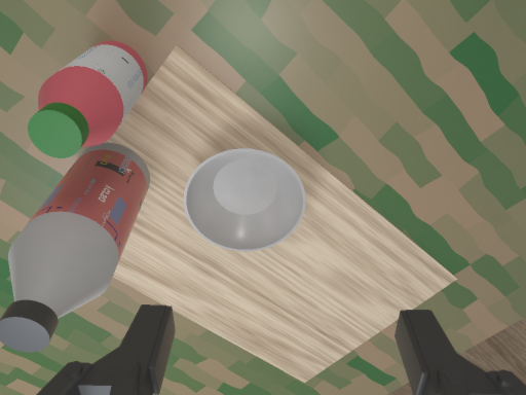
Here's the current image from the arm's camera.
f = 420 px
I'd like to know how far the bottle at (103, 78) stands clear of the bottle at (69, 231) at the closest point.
Approx. 1.6 in
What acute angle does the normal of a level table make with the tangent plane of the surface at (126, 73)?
Approx. 0°
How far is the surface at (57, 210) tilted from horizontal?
Approx. 90°
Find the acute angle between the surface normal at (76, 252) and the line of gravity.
Approx. 60°
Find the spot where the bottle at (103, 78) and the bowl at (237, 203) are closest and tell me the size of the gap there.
Approx. 2.8 in
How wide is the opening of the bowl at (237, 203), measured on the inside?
Approx. 4.2 in
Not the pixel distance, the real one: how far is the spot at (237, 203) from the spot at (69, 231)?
Approx. 7.0 in
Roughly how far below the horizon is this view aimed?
Approx. 58°
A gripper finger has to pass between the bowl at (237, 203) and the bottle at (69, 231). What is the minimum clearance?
Approx. 1.4 in
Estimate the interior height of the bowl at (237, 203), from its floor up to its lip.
Approx. 1.1 in
